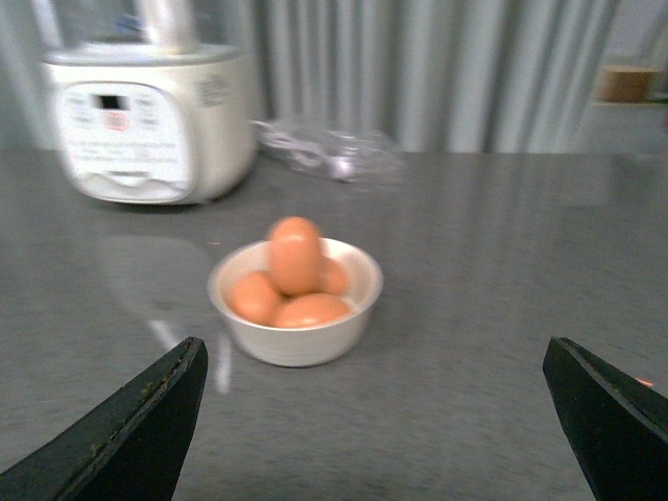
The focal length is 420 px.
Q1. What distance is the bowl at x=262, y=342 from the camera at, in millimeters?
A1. 272mm.

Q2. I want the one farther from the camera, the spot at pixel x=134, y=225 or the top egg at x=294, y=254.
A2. The spot at pixel x=134, y=225.

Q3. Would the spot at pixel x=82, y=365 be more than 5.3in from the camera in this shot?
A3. Yes.

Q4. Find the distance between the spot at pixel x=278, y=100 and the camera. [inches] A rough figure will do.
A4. 27in.

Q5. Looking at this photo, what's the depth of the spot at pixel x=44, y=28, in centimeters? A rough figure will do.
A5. 42cm.

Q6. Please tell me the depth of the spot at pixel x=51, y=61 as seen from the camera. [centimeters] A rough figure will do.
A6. 43cm.

